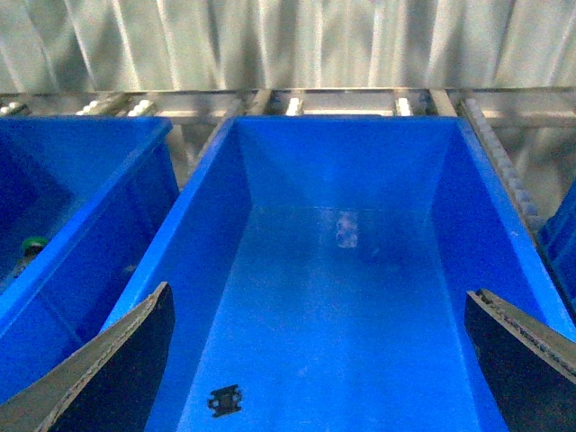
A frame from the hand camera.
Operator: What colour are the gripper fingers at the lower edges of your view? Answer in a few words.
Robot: Black or dark grey
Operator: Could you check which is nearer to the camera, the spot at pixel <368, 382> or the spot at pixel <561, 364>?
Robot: The spot at pixel <561, 364>.
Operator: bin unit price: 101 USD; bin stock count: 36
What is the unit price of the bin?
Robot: The bin's unit price is 101 USD.
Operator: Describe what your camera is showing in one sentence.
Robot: Two dark, ridged gripper fingers reach over a nearly empty blue bin with a small black object near its front, with parts of other blue bins on either side and metal rails behind.
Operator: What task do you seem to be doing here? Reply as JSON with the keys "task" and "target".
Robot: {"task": "picking an item out of a bin", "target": "small black object"}
